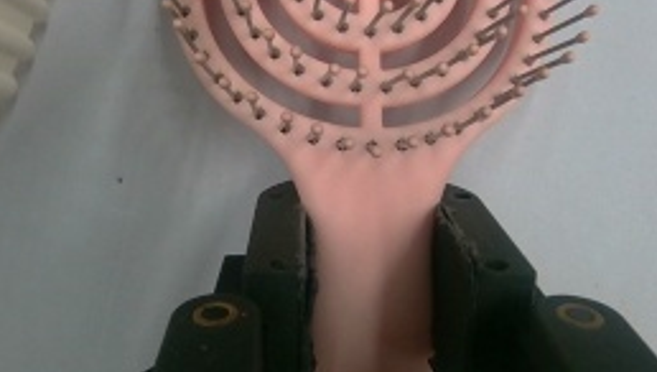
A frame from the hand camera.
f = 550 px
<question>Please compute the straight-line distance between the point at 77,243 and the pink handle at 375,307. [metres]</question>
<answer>A string stretched from the point at 77,243 to the pink handle at 375,307 would measure 0.070 metres.</answer>
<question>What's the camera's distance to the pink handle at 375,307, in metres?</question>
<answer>The range from the camera to the pink handle at 375,307 is 0.081 metres.</answer>
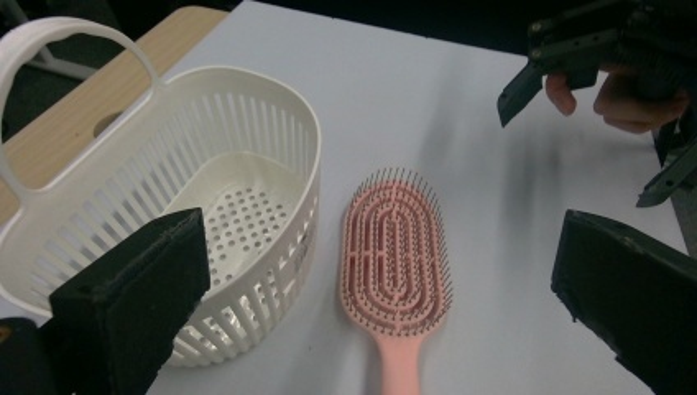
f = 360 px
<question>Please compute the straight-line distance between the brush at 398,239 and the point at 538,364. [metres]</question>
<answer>A string stretched from the brush at 398,239 to the point at 538,364 would measure 0.118 metres.</answer>
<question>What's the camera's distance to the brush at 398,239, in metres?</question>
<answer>The range from the camera to the brush at 398,239 is 0.258 metres.</answer>
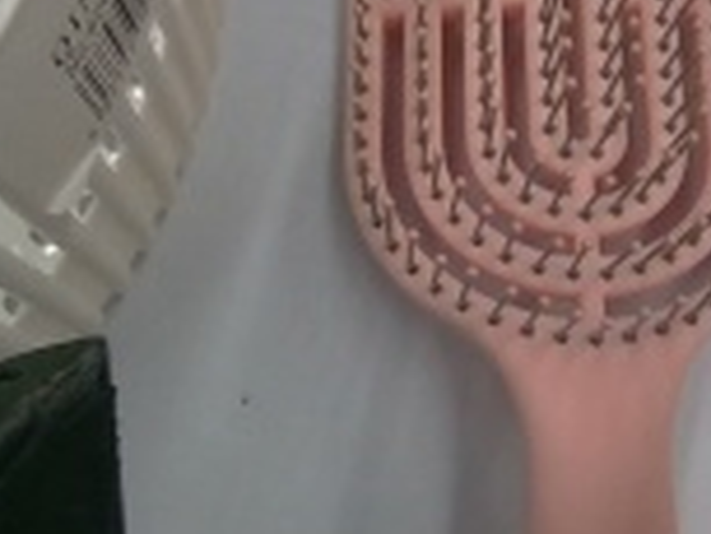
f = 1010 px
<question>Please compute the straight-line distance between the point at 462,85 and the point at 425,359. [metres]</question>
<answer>A string stretched from the point at 462,85 to the point at 425,359 would measure 0.045 metres.</answer>
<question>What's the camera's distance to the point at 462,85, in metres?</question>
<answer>The range from the camera to the point at 462,85 is 0.164 metres.</answer>
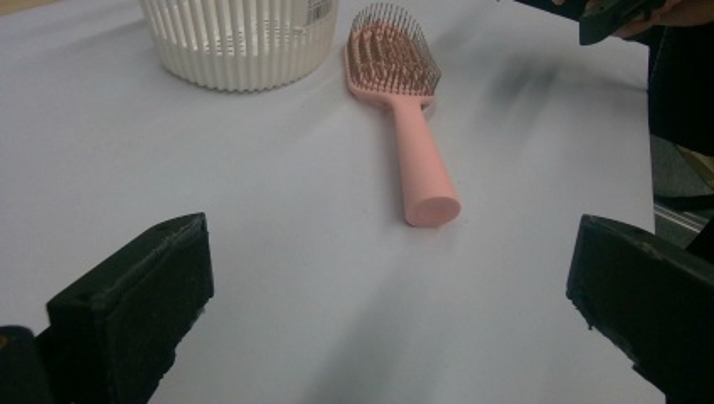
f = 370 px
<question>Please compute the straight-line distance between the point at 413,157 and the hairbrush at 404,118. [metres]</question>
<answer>A string stretched from the point at 413,157 to the hairbrush at 404,118 would measure 0.041 metres.</answer>
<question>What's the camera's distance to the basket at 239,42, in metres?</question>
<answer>The range from the camera to the basket at 239,42 is 0.238 metres.</answer>
